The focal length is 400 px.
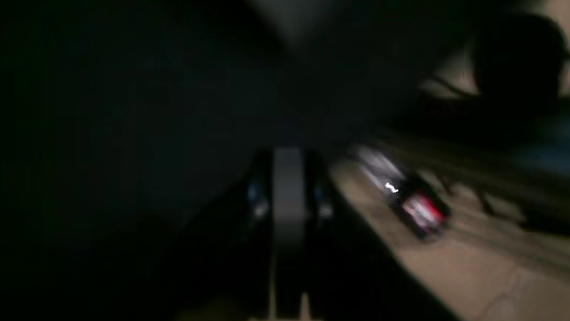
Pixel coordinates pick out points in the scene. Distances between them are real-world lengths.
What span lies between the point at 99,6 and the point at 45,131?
0.172 feet

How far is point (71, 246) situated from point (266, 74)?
10.9 centimetres

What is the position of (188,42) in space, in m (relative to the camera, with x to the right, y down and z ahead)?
(-0.037, -0.045, 0.156)

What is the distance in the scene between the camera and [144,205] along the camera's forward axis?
0.164m

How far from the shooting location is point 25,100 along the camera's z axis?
0.155 m

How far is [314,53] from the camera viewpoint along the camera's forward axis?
161 mm

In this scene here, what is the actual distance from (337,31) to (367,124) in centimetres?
3.9

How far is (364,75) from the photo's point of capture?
16.5cm

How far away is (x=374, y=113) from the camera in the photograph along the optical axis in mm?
168

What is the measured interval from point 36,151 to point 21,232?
3.5 centimetres

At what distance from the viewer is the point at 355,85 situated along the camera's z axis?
6.50 inches

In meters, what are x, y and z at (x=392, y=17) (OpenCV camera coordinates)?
(0.043, -0.056, 0.163)

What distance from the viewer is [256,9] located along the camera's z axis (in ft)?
0.509

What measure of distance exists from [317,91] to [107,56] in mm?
82

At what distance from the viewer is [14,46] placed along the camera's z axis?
5.99 inches

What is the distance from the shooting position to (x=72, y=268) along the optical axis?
167 mm

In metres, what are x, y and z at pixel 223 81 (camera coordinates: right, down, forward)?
(-0.024, -0.031, 0.159)
